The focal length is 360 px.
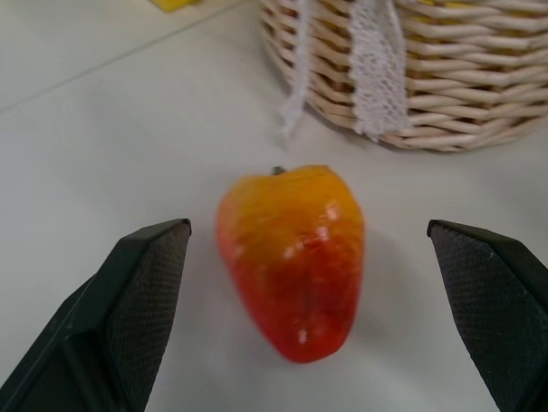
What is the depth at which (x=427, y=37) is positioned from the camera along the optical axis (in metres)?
0.137

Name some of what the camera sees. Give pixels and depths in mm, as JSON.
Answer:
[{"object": "wicker basket", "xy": [459, 69], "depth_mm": 145}]

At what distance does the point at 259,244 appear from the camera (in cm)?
11.9

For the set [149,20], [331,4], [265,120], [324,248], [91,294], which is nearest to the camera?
[91,294]

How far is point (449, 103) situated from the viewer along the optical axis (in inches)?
6.23

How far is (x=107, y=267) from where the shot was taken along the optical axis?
0.231 ft

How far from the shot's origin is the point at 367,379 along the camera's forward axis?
119mm

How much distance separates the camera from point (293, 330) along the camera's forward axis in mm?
117

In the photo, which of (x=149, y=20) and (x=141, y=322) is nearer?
(x=141, y=322)

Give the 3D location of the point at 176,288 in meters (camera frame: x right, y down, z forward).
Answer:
(-0.025, 0.021, 0.091)

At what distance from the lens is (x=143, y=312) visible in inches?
2.80

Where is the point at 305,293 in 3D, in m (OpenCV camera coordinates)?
(0.010, 0.028, 0.116)

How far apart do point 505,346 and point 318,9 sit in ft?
0.483

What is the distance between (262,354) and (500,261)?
0.085m

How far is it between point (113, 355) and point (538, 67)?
0.182 m

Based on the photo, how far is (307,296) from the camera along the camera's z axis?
11.6 cm

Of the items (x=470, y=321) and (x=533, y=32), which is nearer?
(x=470, y=321)

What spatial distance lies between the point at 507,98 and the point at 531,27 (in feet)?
0.105
